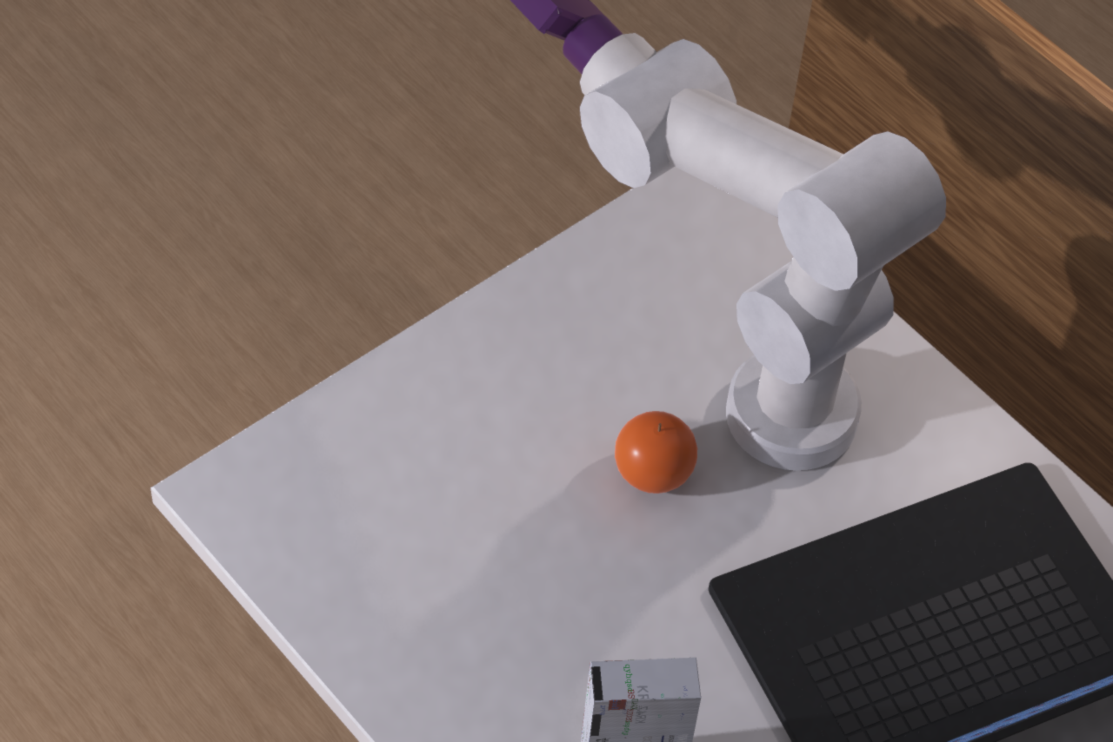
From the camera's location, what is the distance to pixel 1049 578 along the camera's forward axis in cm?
223.8

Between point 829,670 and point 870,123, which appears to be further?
point 870,123

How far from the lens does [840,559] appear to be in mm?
2240

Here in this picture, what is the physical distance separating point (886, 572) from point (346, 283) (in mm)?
1486

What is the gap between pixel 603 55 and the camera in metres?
2.197

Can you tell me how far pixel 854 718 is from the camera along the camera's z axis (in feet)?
7.030

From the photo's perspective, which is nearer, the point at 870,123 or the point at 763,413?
the point at 763,413

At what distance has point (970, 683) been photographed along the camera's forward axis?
2.169 metres

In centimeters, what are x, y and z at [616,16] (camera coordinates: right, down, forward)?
(9.6, -57.0, 389.8)

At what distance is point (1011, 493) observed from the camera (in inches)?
90.26

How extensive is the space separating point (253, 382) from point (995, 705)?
1.548 metres

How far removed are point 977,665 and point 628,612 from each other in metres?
0.317

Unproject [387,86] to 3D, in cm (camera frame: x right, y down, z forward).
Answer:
(-26.4, -44.4, 378.5)

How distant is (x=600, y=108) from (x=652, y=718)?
1.802ft

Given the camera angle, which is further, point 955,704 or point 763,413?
point 763,413

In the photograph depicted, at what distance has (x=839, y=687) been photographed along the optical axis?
2.161 m

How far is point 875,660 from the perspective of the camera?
2.179 metres

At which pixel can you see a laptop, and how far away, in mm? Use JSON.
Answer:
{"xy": [930, 619], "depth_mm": 2206}
